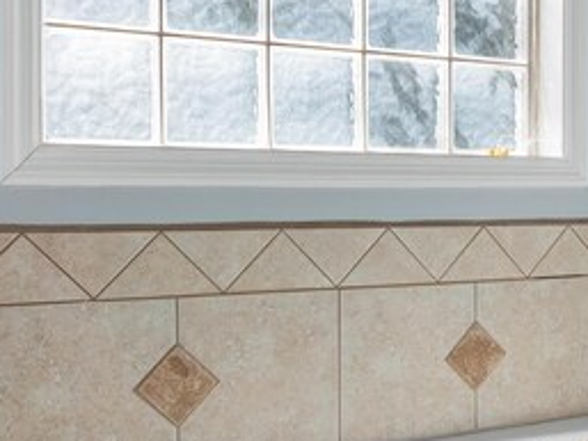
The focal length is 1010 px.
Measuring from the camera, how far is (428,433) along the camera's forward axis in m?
2.29

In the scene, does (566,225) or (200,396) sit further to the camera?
(566,225)

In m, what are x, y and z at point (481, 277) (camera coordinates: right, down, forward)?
(0.44, 0.13, 2.34)

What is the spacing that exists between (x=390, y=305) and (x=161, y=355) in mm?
510

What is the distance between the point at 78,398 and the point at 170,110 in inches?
23.2

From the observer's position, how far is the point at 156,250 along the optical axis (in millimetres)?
2009

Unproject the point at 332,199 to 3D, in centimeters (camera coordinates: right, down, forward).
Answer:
(9, -4, 218)

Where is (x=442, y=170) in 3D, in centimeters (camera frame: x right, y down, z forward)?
(34, -11, 227)

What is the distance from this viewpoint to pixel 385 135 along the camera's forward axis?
2324mm

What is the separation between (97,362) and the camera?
1.98 m

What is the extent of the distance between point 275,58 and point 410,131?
372mm

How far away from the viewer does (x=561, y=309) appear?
2445 millimetres

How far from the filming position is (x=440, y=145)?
7.88 feet

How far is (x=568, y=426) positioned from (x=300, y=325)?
738 millimetres

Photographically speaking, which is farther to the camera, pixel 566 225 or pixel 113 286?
pixel 566 225

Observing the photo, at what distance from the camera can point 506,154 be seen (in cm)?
244

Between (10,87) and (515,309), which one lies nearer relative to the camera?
(10,87)

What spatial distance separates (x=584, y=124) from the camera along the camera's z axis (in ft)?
8.03

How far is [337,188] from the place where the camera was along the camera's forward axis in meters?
2.17

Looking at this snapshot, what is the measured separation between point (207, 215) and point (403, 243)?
454 mm

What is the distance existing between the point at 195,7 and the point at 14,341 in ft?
2.47
